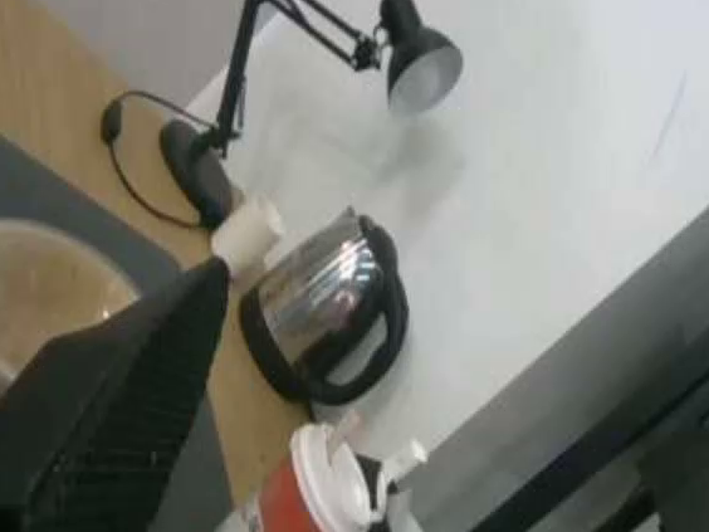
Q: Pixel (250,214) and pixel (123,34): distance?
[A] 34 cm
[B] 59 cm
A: [B]
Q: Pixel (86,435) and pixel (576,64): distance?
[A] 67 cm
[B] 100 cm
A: [B]
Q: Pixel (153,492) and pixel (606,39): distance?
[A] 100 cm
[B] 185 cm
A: [A]
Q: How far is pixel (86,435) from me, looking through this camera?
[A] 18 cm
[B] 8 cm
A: [B]
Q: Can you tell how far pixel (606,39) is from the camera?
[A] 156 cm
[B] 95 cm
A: [B]
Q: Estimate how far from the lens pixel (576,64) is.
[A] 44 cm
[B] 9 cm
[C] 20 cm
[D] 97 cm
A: [D]
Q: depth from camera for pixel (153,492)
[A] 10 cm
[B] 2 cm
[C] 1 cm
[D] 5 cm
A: [A]
